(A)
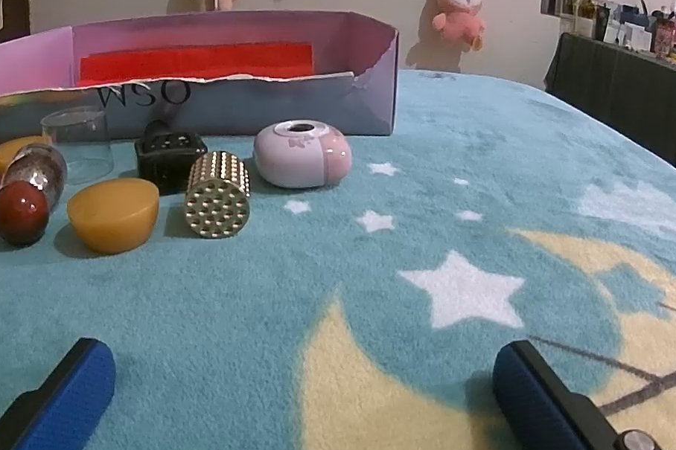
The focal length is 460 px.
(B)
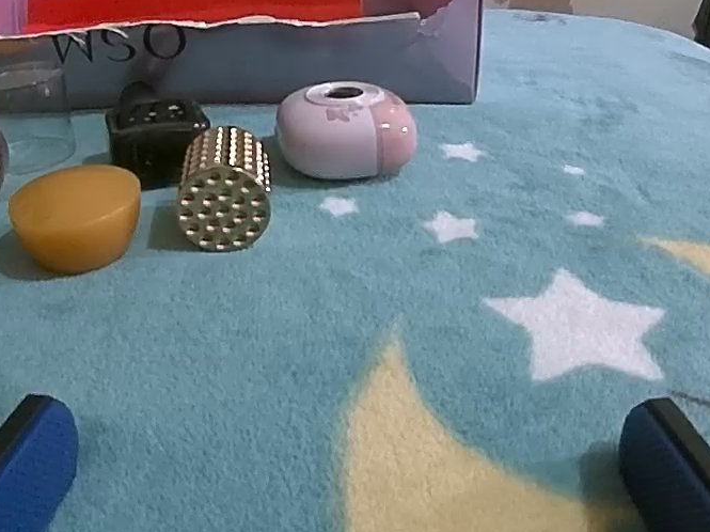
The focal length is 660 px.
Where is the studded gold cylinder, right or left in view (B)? left
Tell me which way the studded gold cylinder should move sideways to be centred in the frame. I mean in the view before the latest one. right
